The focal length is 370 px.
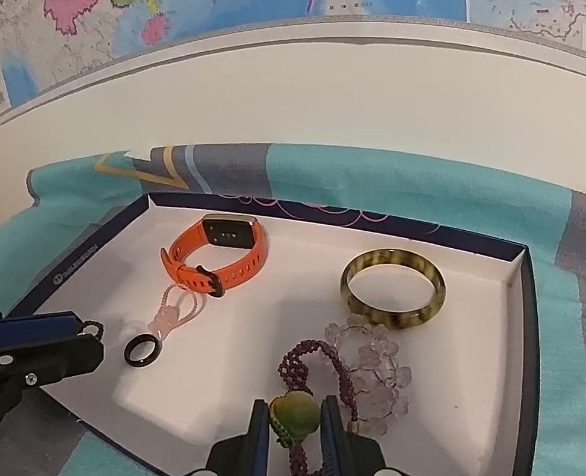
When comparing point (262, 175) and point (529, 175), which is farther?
point (262, 175)

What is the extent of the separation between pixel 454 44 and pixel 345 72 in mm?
90

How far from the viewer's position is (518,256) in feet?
0.64

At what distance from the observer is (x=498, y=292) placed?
0.20m

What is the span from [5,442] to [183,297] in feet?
0.50

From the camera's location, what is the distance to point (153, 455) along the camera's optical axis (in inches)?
5.47

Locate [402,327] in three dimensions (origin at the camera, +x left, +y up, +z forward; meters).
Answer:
(-0.058, -0.046, 0.185)

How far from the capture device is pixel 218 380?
17.2 cm

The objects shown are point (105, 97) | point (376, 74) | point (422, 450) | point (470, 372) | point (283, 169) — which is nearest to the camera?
point (422, 450)

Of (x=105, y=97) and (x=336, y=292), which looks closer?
(x=336, y=292)

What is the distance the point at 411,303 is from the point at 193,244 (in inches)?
6.23

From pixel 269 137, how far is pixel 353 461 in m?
0.30

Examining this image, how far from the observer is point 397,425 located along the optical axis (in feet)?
0.46

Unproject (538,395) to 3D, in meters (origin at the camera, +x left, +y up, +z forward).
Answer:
(-0.099, -0.057, 0.113)

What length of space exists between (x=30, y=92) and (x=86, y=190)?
0.20 metres

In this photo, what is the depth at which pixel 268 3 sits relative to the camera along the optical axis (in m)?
0.27

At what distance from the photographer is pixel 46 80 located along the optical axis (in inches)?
15.72

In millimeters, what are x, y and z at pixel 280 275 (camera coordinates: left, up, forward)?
(8, -24, 234)

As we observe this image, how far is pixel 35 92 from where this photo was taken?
1.382 ft

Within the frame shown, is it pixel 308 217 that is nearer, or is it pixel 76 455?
pixel 76 455

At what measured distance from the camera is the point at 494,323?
0.18 m

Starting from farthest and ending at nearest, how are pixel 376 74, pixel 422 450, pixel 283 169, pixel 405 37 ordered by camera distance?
1. pixel 283 169
2. pixel 376 74
3. pixel 405 37
4. pixel 422 450

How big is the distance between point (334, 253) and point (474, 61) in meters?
0.18
